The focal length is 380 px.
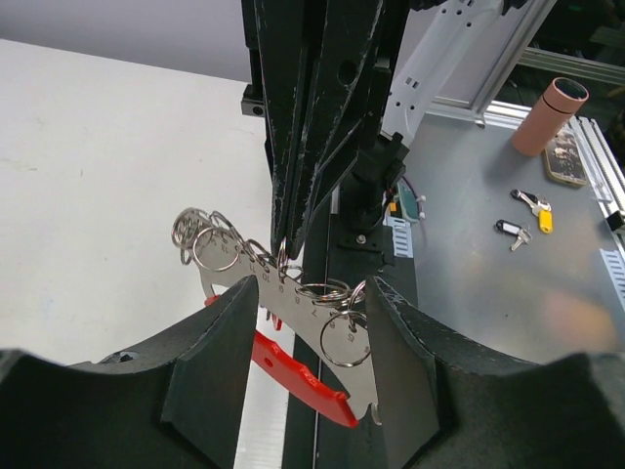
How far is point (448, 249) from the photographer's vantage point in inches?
23.45

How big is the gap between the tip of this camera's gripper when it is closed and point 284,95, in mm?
79

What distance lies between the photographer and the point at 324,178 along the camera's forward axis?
0.620 feet

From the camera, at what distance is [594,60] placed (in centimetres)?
233.8

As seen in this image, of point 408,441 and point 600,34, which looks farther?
point 600,34

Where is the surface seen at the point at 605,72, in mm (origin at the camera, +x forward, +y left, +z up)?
(2219, -1704, 981)

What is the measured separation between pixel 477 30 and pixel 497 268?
13.26 inches

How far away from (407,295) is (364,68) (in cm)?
41.3

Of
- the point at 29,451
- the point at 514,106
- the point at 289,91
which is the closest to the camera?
the point at 29,451

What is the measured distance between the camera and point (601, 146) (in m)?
0.805

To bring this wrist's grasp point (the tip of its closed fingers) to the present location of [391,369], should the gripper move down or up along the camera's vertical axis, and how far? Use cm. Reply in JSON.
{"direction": "down", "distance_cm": 1.7}

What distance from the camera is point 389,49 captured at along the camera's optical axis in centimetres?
17.6

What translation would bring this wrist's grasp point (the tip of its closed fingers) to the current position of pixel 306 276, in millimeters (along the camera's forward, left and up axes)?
(387, 10, -32)

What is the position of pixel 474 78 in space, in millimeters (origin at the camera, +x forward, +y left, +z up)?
(748, -313, 318)

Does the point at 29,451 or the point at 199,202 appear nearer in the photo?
the point at 29,451

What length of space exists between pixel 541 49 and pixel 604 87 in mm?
526

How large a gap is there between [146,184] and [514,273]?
57.6cm

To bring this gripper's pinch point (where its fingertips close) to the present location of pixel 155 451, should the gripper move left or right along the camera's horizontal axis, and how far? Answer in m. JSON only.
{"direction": "left", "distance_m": 0.025}

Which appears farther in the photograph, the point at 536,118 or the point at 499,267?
the point at 536,118

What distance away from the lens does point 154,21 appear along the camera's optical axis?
706mm

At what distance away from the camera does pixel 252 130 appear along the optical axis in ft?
2.190

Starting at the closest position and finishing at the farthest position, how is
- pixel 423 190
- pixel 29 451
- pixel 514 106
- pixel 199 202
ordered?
pixel 29 451
pixel 199 202
pixel 423 190
pixel 514 106

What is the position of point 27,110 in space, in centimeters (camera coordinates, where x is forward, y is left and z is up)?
(61.3, 46.4, 21.0)

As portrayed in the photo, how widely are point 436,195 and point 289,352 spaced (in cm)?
36.7

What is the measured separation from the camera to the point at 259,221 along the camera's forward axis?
0.569 meters

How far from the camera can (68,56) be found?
70.0 cm

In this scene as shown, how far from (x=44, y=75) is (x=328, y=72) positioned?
0.733 metres
